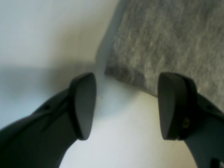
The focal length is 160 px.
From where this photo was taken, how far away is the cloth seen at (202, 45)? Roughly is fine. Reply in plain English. The depth of the cloth seen at (202, 45) is 0.13 metres.
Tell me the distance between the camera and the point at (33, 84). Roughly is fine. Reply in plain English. The range from the camera to the point at (33, 84) is 0.12 metres.
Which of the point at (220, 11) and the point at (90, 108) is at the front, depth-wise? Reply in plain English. Of the point at (220, 11) and the point at (90, 108), the shallower in depth is the point at (90, 108).
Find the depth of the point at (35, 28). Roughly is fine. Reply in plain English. The point at (35, 28) has a depth from the camera of 0.12 metres.
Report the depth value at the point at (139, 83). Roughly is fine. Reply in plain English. The depth of the point at (139, 83) is 0.13 metres.
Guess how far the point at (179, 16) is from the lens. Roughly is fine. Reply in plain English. In this image, the depth of the point at (179, 16) is roughly 0.13 metres.
